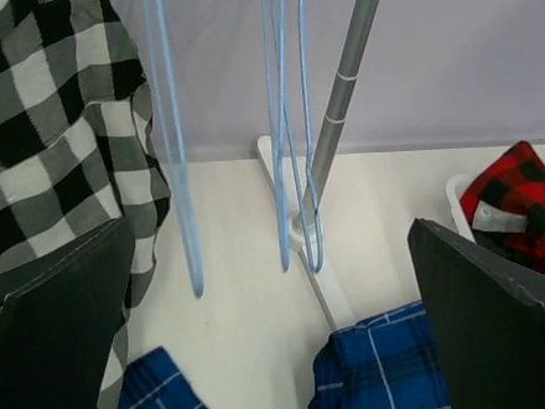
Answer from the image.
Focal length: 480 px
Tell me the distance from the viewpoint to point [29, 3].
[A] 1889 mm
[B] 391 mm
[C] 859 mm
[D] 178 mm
[B] 391 mm

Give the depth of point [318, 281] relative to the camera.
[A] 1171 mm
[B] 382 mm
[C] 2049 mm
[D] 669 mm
[D] 669 mm

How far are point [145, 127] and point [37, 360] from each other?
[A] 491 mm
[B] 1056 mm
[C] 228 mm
[A] 491 mm

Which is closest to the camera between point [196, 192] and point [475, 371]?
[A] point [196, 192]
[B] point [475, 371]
[B] point [475, 371]

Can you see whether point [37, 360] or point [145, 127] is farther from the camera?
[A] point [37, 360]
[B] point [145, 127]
[B] point [145, 127]

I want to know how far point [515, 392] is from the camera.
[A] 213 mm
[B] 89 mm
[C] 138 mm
[B] 89 mm

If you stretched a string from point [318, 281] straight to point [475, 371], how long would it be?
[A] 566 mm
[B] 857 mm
[A] 566 mm

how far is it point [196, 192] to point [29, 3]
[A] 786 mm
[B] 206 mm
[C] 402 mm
[C] 402 mm

